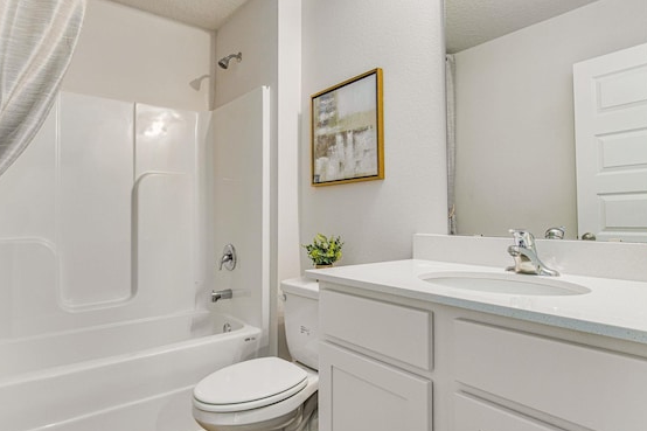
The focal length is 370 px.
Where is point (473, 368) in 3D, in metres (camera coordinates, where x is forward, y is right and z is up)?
(0.76, 0.31, -0.32)

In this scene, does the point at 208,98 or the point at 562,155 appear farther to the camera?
the point at 208,98

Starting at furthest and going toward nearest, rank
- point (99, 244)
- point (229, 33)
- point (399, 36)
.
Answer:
point (229, 33)
point (99, 244)
point (399, 36)

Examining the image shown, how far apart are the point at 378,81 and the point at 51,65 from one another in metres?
1.20

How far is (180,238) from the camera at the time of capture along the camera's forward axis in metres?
2.34

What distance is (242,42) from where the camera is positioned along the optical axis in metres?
2.38

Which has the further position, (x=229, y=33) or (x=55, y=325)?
(x=229, y=33)

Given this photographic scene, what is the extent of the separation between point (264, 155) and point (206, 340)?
1.00m

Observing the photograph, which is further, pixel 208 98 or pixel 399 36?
pixel 208 98

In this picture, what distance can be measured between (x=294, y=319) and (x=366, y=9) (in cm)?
148

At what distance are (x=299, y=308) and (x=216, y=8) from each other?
201 cm

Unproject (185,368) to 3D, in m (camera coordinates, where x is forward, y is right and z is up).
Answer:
(1.66, -0.65, -0.72)

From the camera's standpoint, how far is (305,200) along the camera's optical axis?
6.77ft

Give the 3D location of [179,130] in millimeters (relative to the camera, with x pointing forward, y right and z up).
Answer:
(2388, -950, 557)

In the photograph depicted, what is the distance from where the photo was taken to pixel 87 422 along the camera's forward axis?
141 centimetres

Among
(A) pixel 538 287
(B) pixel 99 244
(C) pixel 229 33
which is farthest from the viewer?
(C) pixel 229 33

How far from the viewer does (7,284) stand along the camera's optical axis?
1.78 meters

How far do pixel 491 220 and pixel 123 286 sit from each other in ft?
6.60

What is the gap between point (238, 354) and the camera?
1840 mm

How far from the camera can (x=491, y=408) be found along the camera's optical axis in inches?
28.5

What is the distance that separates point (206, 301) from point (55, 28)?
5.79 feet

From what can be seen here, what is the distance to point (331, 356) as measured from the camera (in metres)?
1.07

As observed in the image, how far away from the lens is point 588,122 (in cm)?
111
